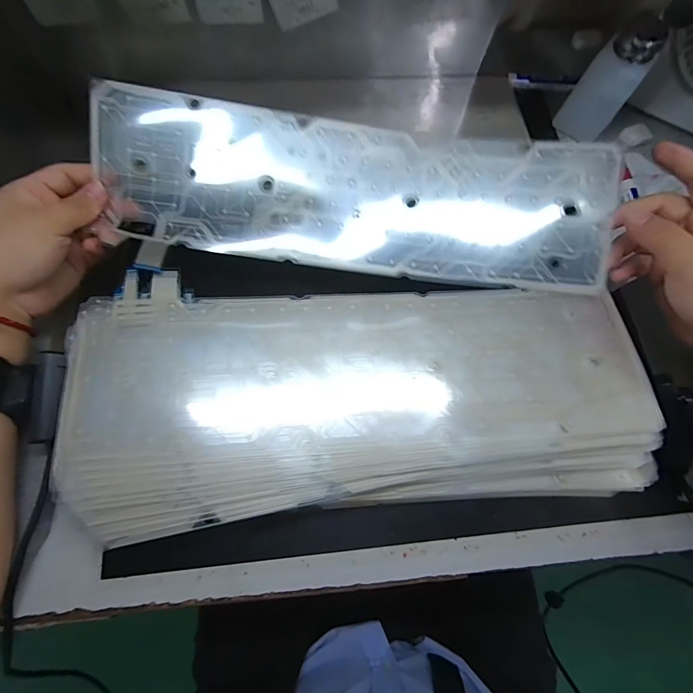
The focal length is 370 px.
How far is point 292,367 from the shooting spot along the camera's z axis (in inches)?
11.04

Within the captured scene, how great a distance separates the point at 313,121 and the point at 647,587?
67.7 centimetres

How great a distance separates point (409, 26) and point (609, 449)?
0.437 meters

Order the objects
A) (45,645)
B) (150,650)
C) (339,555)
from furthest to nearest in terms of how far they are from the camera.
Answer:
(150,650) → (45,645) → (339,555)

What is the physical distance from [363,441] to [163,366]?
0.527 ft

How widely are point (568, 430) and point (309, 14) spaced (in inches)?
17.32

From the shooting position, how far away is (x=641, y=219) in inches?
11.28

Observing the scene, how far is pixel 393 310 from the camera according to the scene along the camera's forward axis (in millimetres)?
304

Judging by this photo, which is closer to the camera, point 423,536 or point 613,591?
point 423,536

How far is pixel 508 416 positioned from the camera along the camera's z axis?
0.282 m

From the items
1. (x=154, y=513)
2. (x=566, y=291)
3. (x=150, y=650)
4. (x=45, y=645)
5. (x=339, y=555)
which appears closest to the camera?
(x=154, y=513)

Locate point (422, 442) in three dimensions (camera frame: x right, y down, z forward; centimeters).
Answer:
(5.5, 7.0, 26.8)

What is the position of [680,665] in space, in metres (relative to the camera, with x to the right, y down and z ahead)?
(0.407, 0.391, 0.453)

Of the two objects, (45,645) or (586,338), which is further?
(45,645)

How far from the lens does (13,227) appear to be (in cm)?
27.5

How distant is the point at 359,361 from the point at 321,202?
144mm

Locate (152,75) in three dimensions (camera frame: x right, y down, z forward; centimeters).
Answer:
(-20.5, -28.5, 39.2)

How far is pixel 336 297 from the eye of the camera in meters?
0.305

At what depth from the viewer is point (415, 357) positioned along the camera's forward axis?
0.291 meters

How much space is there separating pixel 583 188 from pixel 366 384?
237 mm

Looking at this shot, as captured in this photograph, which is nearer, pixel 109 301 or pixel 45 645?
pixel 109 301

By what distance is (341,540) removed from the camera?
28.6cm

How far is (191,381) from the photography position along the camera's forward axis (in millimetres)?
274
